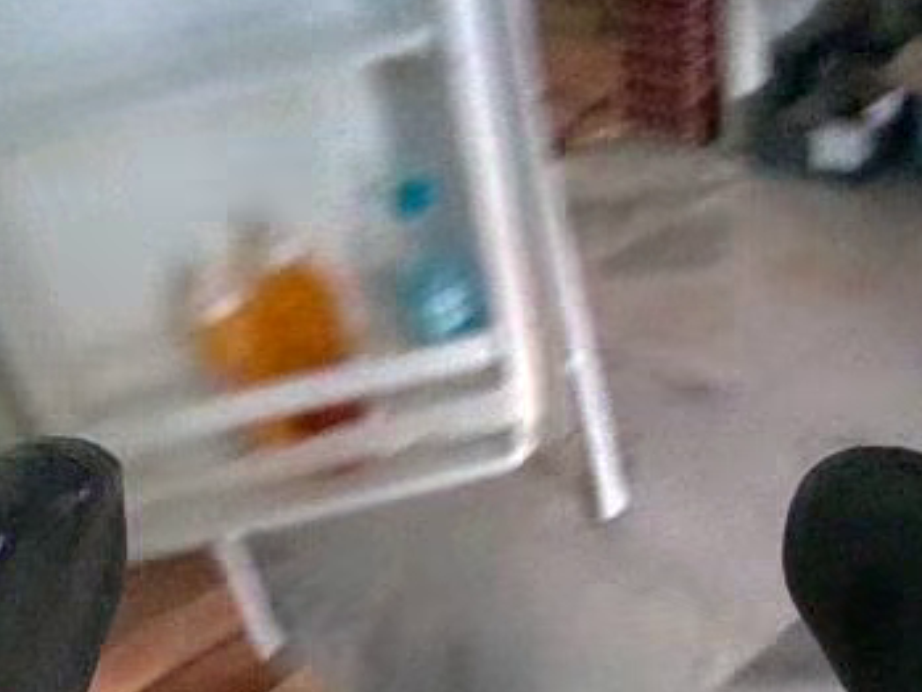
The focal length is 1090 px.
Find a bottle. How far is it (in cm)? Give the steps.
Pixel: (439, 294)
Opposite edges: (408, 181), (451, 339)
Span in pixels = √((451 − 408)² + (339 − 181)²) = 164 px
True span ≈ 11.7 cm
Depth = focal length × true span / span in pixels = 1090 × 11.7 / 164 = 77.8 cm
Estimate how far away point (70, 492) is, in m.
0.086
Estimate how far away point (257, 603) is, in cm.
101.8
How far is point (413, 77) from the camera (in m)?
0.720
